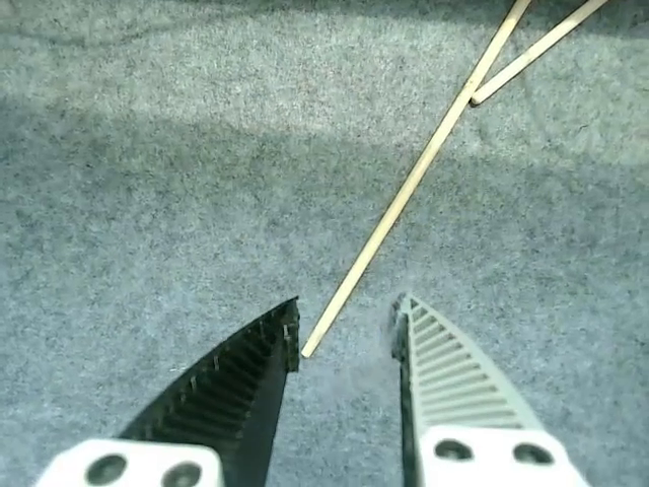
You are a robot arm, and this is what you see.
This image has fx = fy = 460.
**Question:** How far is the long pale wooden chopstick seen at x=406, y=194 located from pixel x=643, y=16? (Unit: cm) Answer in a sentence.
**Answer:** The actual distance between the long pale wooden chopstick seen at x=406, y=194 and pixel x=643, y=16 is close to 13.9 centimetres.

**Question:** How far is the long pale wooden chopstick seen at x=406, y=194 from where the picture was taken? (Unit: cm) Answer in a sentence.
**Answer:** The long pale wooden chopstick seen at x=406, y=194 is at a depth of 20.4 centimetres.

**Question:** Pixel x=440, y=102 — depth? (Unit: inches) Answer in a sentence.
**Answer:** The range from the camera to pixel x=440, y=102 is 8.1 inches.

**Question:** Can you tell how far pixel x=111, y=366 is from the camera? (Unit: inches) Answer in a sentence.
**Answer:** The range from the camera to pixel x=111, y=366 is 8.0 inches.

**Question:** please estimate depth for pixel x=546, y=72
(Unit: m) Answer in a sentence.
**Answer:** The range from the camera to pixel x=546, y=72 is 0.209 metres.

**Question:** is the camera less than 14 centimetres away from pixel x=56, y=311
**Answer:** no

